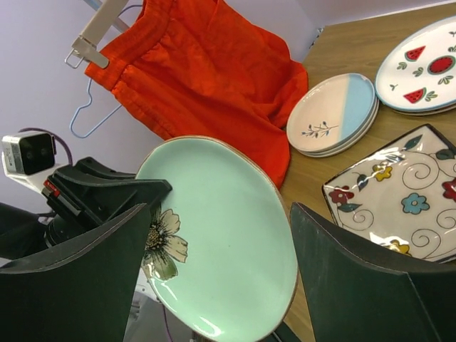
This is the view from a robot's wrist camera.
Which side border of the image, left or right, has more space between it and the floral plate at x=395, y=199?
left
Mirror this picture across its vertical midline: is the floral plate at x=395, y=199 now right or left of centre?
left
